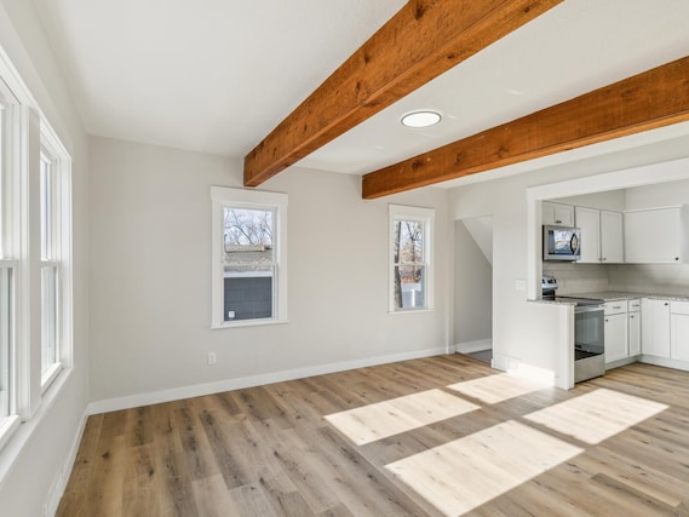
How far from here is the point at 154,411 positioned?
3299 mm

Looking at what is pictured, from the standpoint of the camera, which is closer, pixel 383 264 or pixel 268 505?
pixel 268 505

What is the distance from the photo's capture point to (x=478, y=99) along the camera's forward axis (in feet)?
8.27

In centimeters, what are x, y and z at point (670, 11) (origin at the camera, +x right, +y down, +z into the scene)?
(143, -109, 169)

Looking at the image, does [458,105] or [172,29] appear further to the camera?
[458,105]

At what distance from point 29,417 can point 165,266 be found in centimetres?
211

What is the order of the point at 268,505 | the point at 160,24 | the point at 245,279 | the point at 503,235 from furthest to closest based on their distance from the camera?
the point at 503,235, the point at 245,279, the point at 268,505, the point at 160,24

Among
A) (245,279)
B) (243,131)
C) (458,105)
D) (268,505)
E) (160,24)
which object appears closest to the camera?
(160,24)

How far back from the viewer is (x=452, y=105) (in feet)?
8.56

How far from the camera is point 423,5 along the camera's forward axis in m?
1.52

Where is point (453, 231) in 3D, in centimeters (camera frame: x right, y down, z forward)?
(162, -40, 560)

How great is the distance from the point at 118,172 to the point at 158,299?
1.25 meters

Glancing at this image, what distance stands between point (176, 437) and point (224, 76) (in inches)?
104

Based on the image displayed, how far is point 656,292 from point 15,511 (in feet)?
23.4

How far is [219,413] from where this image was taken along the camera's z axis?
3284 mm

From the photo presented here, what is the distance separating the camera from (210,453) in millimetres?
2623

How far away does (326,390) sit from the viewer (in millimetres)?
3913

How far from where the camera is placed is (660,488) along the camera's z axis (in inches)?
92.0

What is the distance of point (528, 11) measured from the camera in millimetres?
1261

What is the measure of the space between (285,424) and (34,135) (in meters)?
2.64

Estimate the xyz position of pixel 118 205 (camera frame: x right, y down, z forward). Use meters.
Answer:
(-2.11, -0.49, 3.32)

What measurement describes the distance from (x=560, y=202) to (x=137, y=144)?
485 cm

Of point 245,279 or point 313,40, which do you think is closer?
point 313,40
